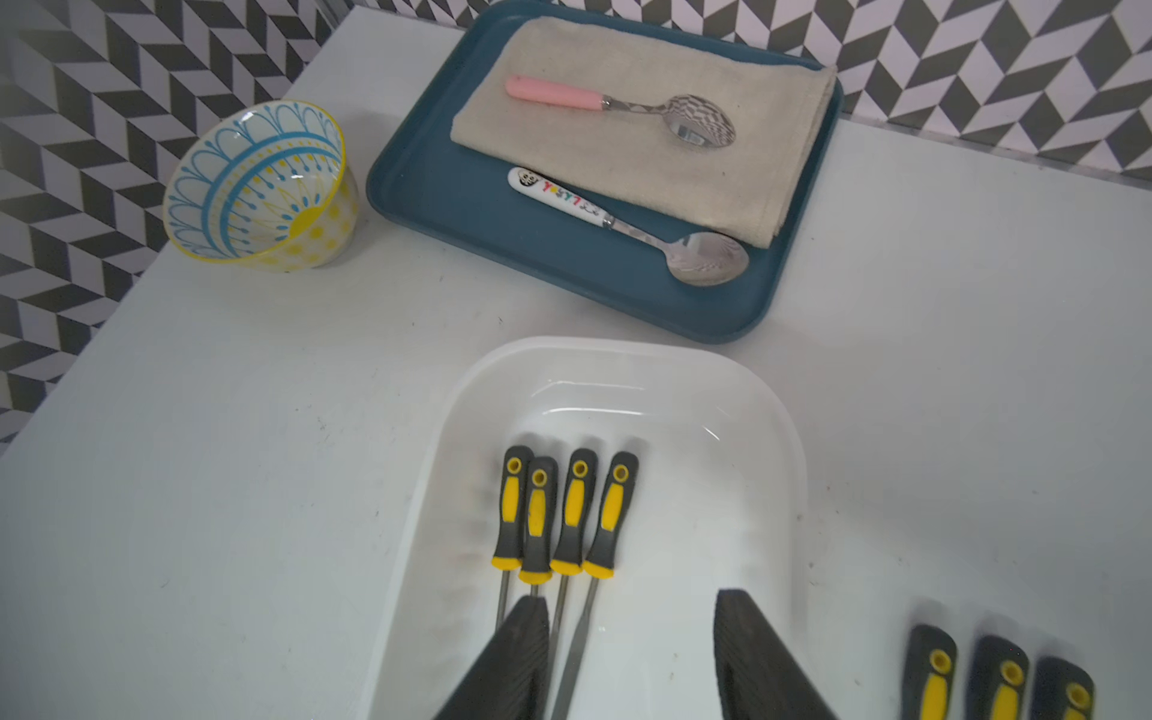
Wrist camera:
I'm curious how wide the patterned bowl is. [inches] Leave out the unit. 5.1
